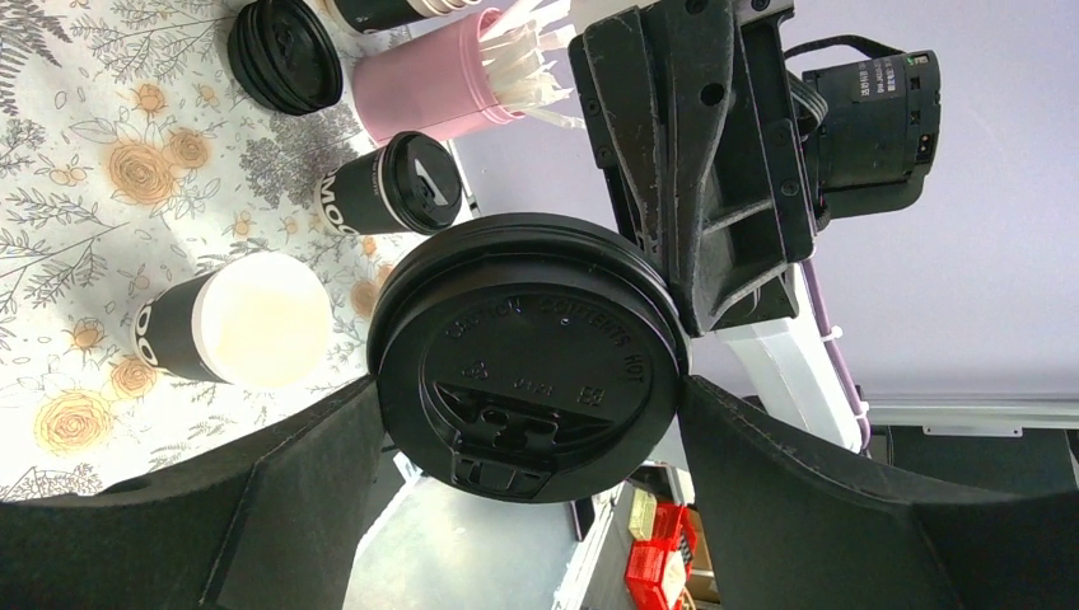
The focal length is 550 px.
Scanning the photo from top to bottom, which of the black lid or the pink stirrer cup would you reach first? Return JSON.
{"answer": "the pink stirrer cup"}
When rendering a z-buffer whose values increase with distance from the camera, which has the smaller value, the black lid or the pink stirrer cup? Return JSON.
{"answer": "the black lid"}
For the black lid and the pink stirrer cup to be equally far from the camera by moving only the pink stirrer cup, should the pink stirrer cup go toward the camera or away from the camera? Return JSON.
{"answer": "toward the camera"}
